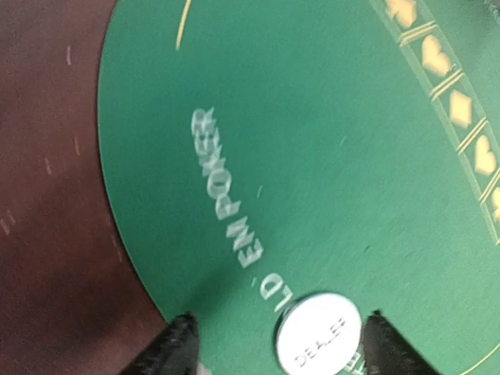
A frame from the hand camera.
| fingertip-to-white DEALER disc distance | 60 millimeters |
